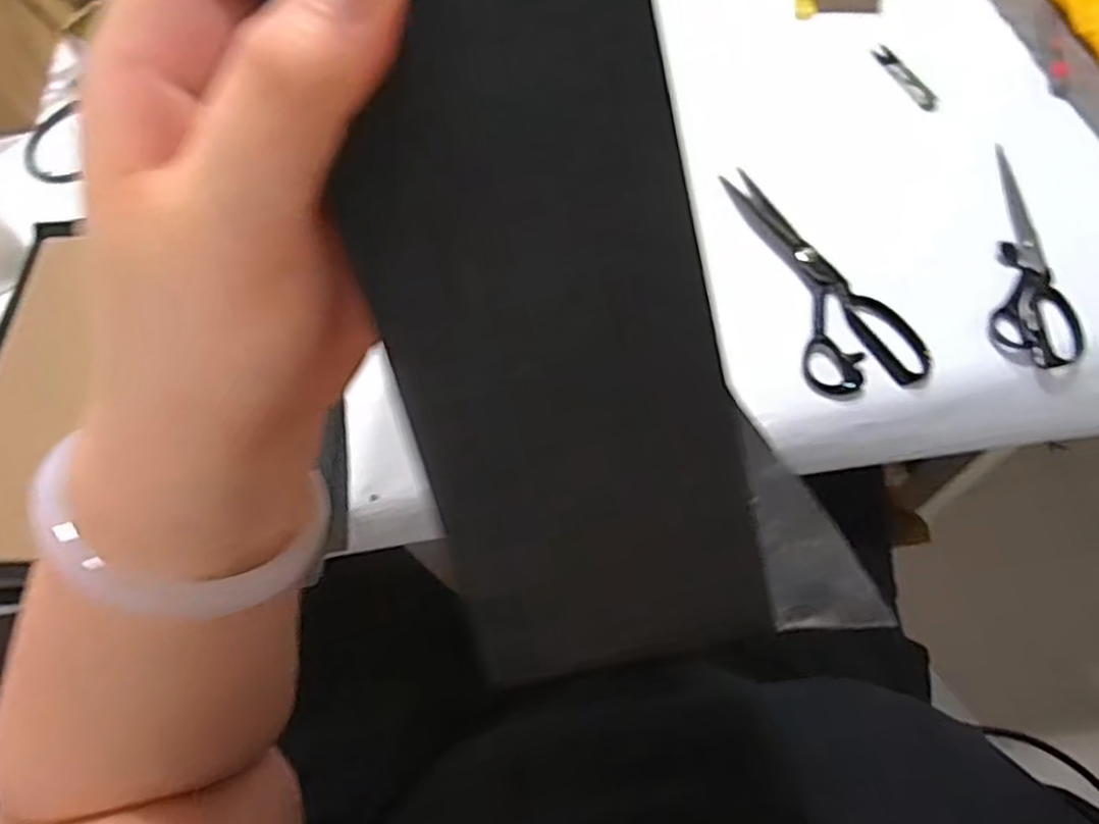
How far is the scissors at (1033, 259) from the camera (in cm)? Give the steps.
Opposite edges: (994, 148), (1084, 350)
Real span parallel to the image plane ≈ 19.1 cm
Apparent span = √((1084 − 994)² + (350 − 148)²) = 221 px
Focal length ≈ 740 px
Depth = focal length × real span / apparent span = 740 × 19.1 / 221 = 64.0 cm
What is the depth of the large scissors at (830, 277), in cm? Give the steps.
Opposite edges: (720, 179), (930, 373)
Real span parallel to the image plane ≈ 24.5 cm
Apparent span = √((930 − 720)² + (373 − 179)²) = 286 px
Depth = focal length × real span / apparent span = 740 × 24.5 / 286 = 63.4 cm
